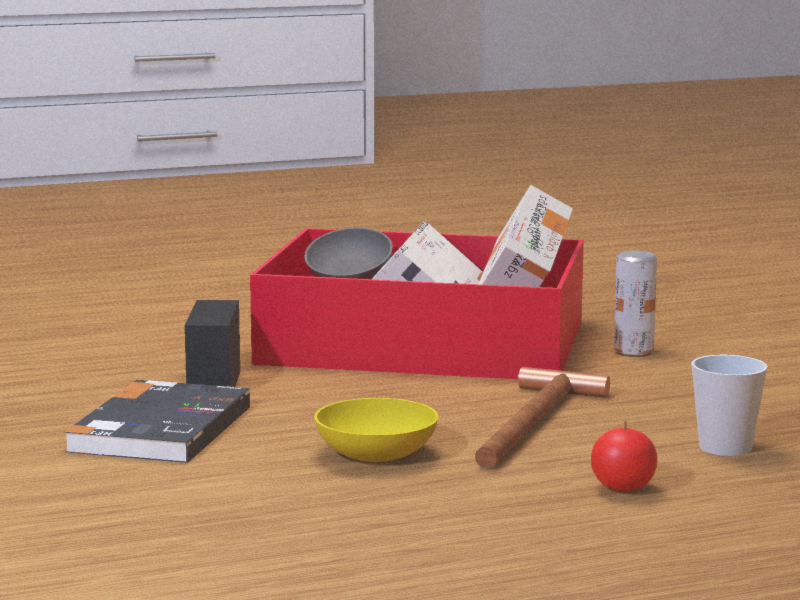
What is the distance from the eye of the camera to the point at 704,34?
5.250 meters

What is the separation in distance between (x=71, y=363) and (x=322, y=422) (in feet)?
1.602

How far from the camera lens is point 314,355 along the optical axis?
2405 mm

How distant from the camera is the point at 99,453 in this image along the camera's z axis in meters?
2.070

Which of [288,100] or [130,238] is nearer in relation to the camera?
[130,238]

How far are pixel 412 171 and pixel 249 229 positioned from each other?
25.69 inches

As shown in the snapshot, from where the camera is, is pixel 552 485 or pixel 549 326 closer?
pixel 552 485

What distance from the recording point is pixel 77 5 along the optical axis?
11.839ft

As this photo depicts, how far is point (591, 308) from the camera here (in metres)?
2.717

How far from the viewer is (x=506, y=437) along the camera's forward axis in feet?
6.759

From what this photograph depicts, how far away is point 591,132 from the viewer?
4.338 meters

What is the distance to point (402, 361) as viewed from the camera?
7.823ft

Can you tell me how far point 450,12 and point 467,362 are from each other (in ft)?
8.916

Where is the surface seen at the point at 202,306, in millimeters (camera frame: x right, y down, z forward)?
(-247, 8, 2332)

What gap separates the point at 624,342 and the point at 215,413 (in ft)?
1.984

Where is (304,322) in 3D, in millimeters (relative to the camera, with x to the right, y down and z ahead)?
(-123, 29, 2397)

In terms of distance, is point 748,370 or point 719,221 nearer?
point 748,370
